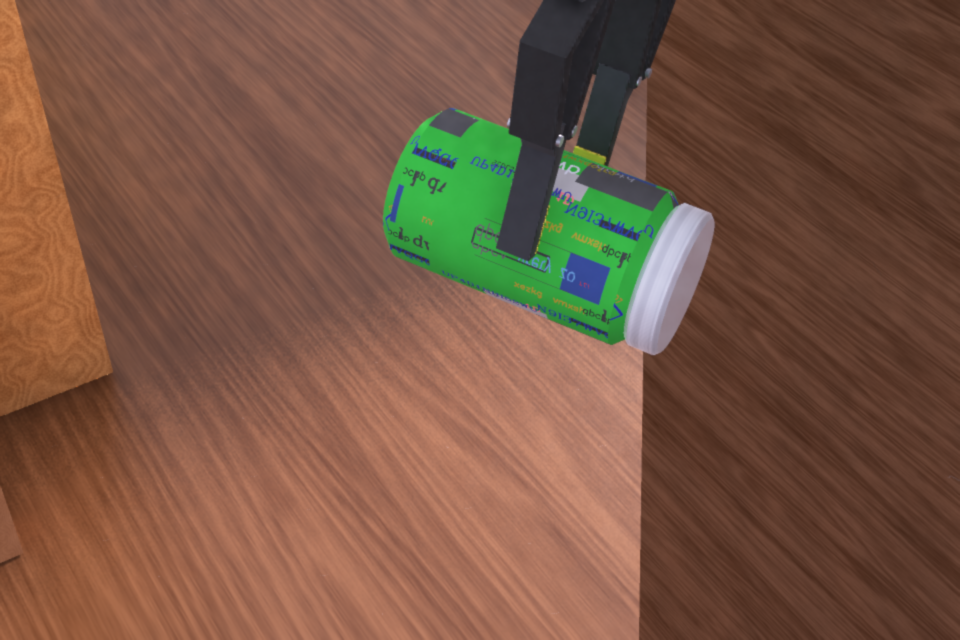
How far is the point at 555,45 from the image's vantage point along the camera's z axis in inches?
22.48

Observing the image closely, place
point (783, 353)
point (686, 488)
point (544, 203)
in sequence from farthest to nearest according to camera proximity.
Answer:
point (686, 488) > point (783, 353) > point (544, 203)

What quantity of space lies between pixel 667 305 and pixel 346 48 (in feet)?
6.763

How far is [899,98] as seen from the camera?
76.1cm

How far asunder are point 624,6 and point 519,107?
0.333 feet

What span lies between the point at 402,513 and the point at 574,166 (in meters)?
1.195

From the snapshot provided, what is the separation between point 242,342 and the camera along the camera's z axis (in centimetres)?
206.2

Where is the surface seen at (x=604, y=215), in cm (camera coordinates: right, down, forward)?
(5.0, -4.2, 64.2)

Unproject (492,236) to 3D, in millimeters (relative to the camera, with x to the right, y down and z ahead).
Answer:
(5, -34, 652)

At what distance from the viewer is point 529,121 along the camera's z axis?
595 mm

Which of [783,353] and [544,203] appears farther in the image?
[783,353]

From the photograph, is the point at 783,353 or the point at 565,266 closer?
the point at 565,266

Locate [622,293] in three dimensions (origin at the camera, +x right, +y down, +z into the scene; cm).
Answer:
(5.7, -1.1, 64.1)

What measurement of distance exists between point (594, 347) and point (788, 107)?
1185 mm

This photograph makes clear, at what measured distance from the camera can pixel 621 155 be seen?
2346 mm

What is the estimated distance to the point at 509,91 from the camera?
2.500 meters

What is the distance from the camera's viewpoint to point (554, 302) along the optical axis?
655 millimetres

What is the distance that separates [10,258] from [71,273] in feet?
0.263

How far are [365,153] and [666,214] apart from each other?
1.767 meters

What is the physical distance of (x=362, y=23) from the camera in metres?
2.692

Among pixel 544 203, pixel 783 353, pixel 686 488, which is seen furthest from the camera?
pixel 686 488

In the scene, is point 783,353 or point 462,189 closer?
point 462,189

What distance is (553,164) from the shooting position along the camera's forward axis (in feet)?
2.028
